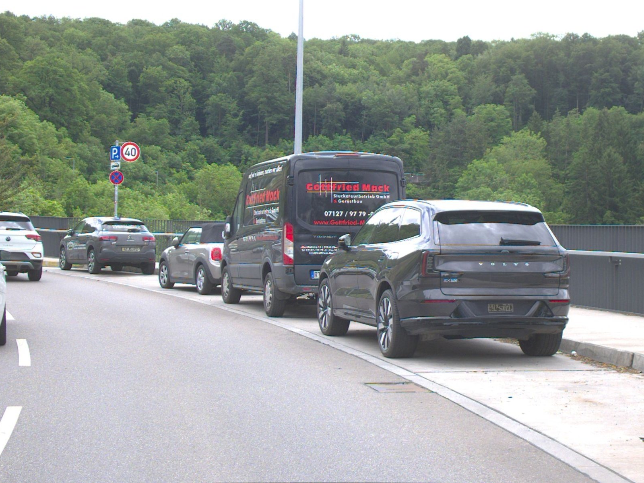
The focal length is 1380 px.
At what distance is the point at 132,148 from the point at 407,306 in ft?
88.3

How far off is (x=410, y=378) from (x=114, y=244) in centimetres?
2293

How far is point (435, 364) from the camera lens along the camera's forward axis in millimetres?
14738

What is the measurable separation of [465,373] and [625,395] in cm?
198

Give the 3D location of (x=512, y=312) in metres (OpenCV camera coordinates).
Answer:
(1.98, 0.73, 14.31)

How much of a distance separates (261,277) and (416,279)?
8.31 m

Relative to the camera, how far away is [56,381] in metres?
12.7

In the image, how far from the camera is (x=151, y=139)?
40.7 m

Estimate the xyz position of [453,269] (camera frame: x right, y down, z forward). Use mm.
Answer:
(1362, 282, 14279)

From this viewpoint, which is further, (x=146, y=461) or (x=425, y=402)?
(x=425, y=402)

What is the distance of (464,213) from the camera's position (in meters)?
14.6

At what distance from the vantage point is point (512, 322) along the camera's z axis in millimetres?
14281

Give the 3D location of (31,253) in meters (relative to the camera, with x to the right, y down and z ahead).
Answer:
(-6.34, 0.26, 30.10)

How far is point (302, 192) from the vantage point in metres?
20.5

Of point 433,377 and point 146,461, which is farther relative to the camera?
point 433,377

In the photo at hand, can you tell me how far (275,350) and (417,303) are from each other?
92.3 inches

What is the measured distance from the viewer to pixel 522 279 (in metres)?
14.4

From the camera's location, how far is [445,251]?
565 inches

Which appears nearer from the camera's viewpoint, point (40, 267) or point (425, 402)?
point (425, 402)

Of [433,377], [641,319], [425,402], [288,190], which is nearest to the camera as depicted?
[425,402]

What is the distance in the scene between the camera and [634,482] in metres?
8.23

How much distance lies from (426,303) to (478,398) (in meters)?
2.31

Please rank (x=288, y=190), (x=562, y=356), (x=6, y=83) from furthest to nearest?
1. (x=6, y=83)
2. (x=288, y=190)
3. (x=562, y=356)
